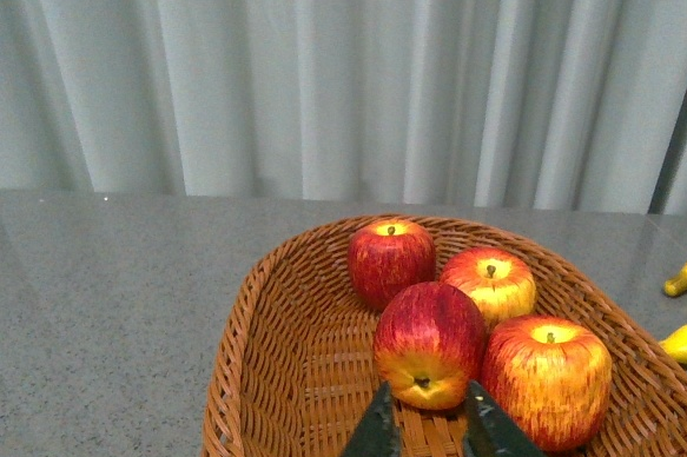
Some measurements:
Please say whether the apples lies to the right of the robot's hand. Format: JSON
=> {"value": true}
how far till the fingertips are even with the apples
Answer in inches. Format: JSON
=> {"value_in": 5.1}
